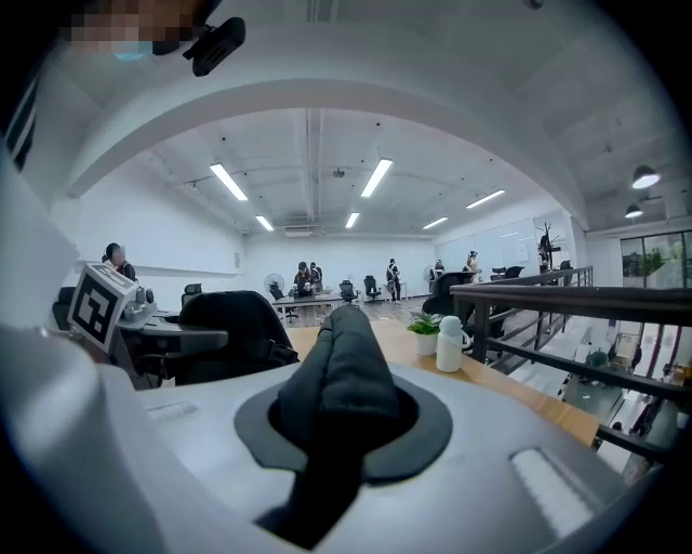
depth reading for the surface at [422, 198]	15.7 ft.
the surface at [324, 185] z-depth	12.6 ft.
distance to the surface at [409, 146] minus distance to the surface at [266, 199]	-4.5 ft.
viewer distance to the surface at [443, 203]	16.8 ft.
